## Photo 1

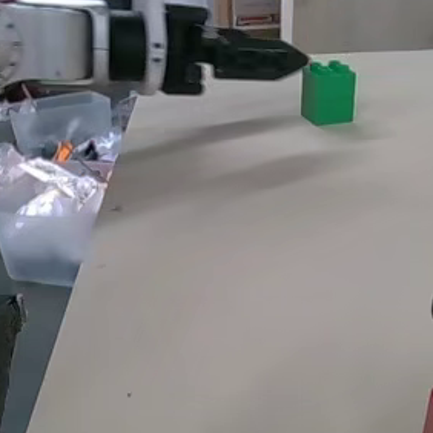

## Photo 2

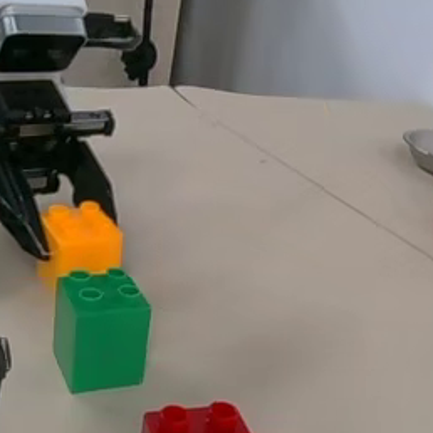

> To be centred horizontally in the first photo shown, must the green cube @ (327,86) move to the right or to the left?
Left
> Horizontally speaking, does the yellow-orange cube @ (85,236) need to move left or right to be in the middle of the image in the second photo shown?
Right
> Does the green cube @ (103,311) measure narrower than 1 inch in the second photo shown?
No
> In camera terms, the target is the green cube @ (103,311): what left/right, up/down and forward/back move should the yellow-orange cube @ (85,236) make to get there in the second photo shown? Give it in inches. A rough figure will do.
Right: 1 inch, down: 1 inch, back: 2 inches
